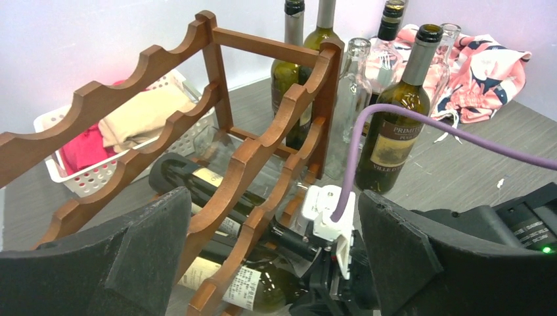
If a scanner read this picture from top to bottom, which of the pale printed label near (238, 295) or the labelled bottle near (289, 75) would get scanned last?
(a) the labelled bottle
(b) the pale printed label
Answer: (b) the pale printed label
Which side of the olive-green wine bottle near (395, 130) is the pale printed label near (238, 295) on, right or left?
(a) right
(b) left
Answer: (b) left
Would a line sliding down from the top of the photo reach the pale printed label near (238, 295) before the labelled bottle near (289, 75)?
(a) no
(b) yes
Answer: (a) no
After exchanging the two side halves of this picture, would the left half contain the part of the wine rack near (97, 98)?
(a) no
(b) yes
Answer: (a) no
